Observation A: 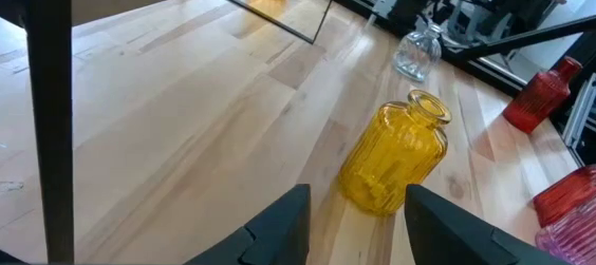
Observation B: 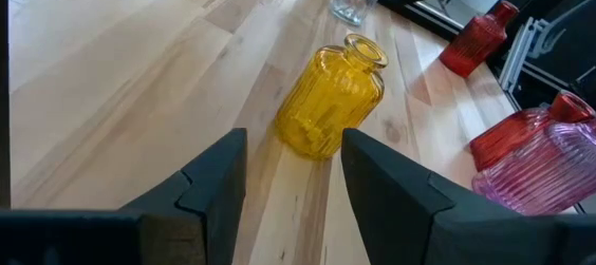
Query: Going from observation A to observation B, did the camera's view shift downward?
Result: yes
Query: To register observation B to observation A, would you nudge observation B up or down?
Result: down
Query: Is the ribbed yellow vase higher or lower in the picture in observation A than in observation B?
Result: lower
